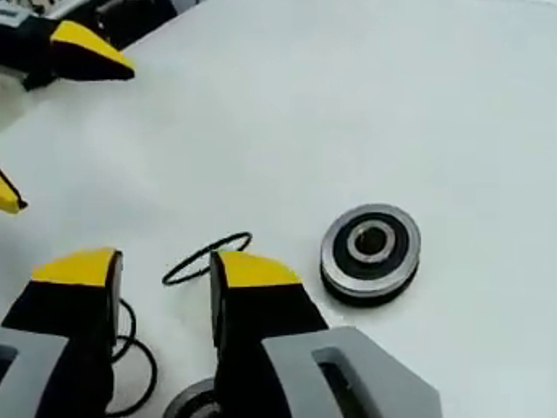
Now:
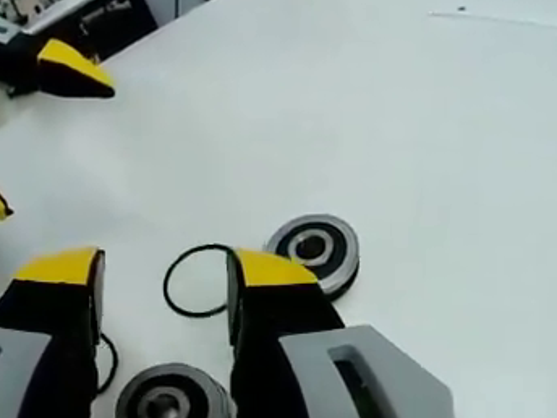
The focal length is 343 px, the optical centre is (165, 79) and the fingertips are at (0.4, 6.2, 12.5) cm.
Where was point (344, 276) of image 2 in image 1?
[405, 273]
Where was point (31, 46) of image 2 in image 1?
[43, 28]
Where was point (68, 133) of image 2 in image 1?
[90, 123]
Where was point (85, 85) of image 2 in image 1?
[101, 66]
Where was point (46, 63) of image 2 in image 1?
[59, 44]
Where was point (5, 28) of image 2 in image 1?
[15, 12]
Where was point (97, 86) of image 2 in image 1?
[115, 67]
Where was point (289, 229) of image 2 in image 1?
[347, 220]
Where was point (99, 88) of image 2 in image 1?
[117, 69]
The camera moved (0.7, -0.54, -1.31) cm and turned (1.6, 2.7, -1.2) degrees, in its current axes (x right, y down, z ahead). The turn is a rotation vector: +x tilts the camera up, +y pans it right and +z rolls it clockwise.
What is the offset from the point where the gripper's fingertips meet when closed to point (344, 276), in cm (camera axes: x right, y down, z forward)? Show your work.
In image 1: (405, 273)
Lens distortion: too large to triangulate
Depth ≈ 10.7 cm
Right of the camera ≈ 7.1 cm
Down from the camera ≈ 7.9 cm
Offset = (right, down, depth) - fingertips = (7.1, 7.9, 10.7) - (0.4, 6.2, 12.5) = (6.7, 1.7, -1.8) cm
Between the fingers? no
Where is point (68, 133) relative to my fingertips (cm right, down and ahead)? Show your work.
In image 1: (90, 123)
Lens distortion: small
Without the rotation = (90, 123) rotated by (-1.6, -2.7, 1.2) degrees = (72, 132)
Disparity in x = 72 - 68 = 4 px, too small to triangulate
Depth ≈ 37.0 cm
Right of the camera ≈ -10.8 cm
Down from the camera ≈ 6.0 cm
Offset = (right, down, depth) - fingertips = (-10.8, 6.0, 37.0) - (0.4, 6.2, 12.5) = (-11.2, -0.2, 24.5) cm
Between the fingers? no
